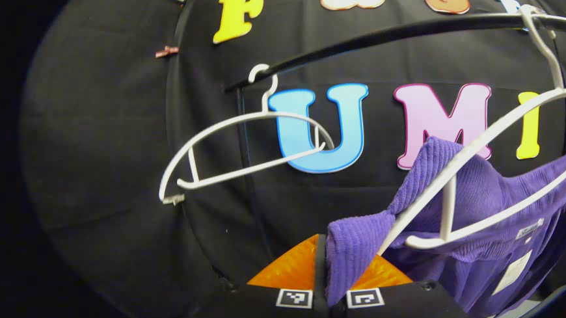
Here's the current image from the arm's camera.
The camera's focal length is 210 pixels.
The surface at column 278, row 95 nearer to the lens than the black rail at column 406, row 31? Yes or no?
No.
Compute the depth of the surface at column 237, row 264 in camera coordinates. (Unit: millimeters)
The camera is 941mm from the surface at column 237, row 264.
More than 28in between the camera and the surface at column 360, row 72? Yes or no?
No.
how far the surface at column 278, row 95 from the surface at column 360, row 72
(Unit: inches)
roughly 10.5in
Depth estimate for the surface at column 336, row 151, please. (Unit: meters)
It's roughly 0.599m from the lens.
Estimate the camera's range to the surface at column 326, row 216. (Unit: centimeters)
Roughly 67.4cm.
